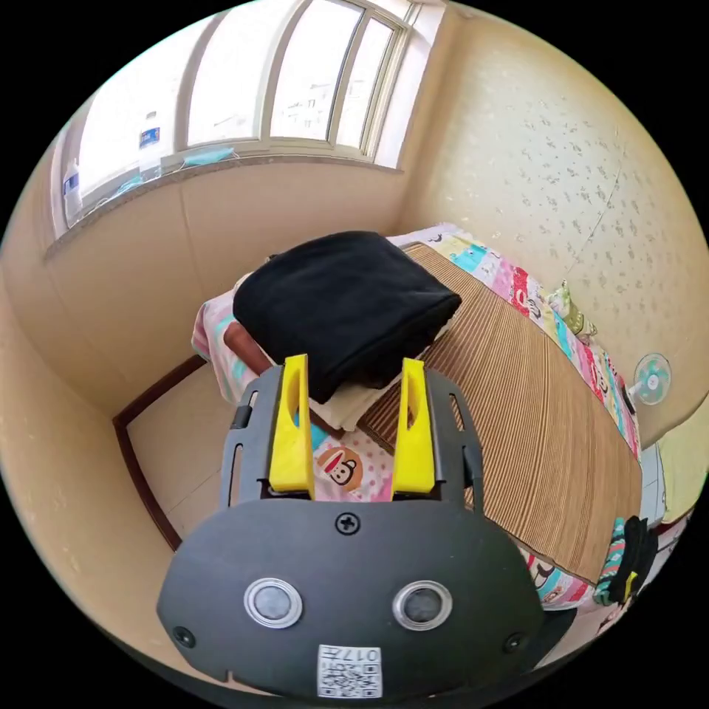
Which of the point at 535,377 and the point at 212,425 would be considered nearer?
the point at 535,377

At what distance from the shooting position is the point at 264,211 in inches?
37.37

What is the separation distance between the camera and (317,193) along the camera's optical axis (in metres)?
1.104

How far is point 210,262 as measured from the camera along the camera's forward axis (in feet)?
3.013

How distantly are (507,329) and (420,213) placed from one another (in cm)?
182.0

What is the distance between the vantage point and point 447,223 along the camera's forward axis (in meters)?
1.721

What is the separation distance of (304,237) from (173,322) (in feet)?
3.418

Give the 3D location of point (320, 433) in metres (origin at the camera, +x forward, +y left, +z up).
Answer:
(0.421, 0.081, -0.152)

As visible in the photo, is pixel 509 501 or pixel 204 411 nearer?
pixel 509 501

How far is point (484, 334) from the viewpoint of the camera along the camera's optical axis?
74.9cm

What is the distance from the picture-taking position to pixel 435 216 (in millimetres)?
1819

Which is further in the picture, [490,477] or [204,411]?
[204,411]

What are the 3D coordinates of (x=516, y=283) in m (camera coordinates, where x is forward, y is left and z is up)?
(1.257, -1.211, 0.592)

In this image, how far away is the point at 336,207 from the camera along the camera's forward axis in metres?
1.302

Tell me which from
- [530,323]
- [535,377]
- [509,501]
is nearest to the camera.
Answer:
[509,501]

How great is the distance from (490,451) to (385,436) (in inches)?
11.63

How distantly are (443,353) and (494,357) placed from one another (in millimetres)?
242

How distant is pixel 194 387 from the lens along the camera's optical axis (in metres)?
1.282

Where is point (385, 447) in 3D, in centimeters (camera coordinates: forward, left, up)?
(43.3, -5.9, -18.9)

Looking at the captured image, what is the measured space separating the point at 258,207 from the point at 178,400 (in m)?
1.435

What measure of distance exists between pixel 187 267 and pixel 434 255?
1403 mm

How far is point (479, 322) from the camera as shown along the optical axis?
789 mm

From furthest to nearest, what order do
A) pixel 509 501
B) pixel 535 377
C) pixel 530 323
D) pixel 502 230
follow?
1. pixel 502 230
2. pixel 530 323
3. pixel 535 377
4. pixel 509 501
